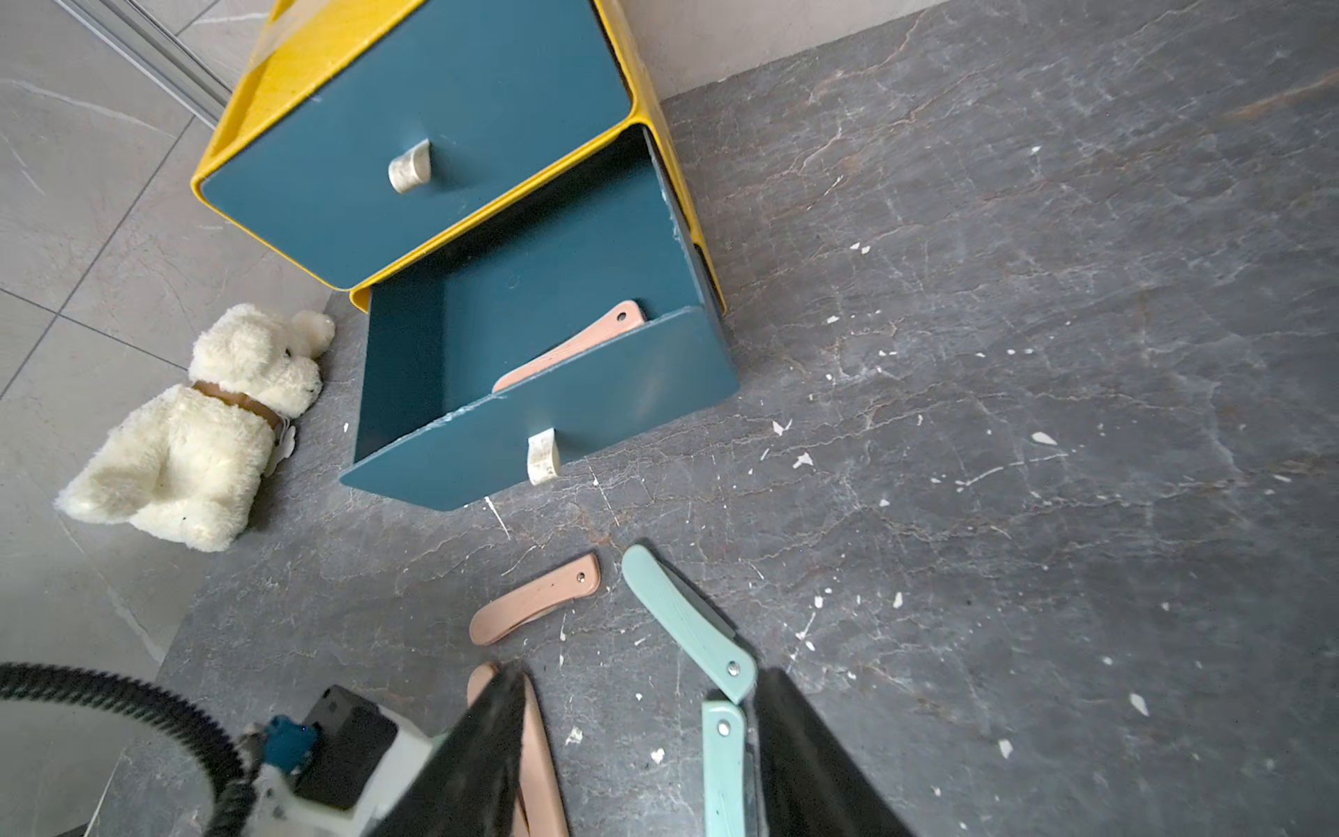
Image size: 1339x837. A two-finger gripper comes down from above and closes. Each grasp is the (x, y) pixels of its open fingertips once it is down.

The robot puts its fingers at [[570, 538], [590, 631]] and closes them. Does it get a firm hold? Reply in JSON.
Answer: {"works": true}

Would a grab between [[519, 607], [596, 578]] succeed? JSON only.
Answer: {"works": false, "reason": "too_narrow"}

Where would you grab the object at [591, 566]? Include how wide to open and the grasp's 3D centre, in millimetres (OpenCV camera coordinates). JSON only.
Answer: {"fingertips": [[531, 569], [544, 638]], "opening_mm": 43, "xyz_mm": [-70, 111, 308]}

